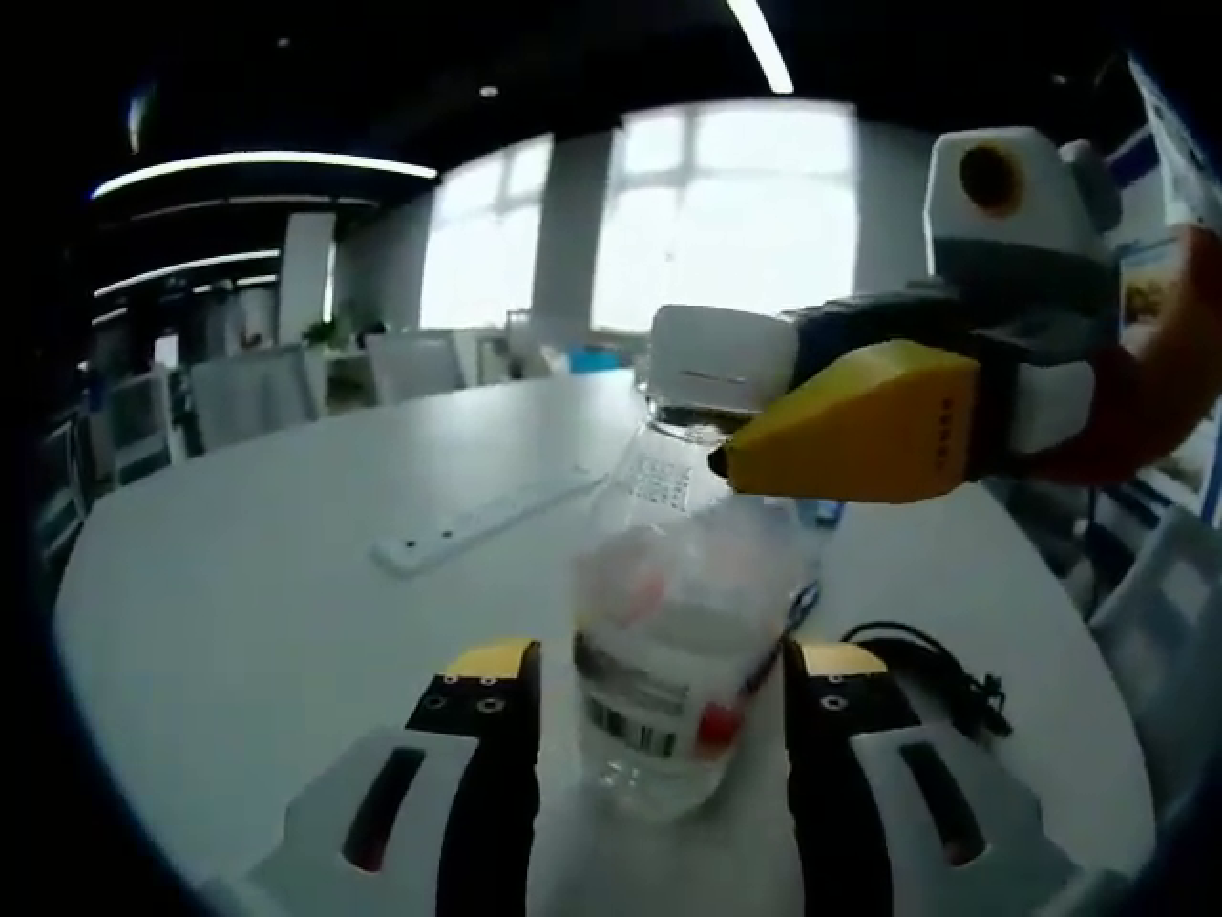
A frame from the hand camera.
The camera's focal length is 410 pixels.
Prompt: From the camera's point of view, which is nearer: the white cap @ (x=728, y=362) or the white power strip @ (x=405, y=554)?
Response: The white cap

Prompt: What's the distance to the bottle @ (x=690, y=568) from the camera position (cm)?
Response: ~7.9cm

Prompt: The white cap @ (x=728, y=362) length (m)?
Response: ~0.029m

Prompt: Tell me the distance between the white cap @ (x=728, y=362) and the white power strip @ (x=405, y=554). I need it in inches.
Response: ~11.7in

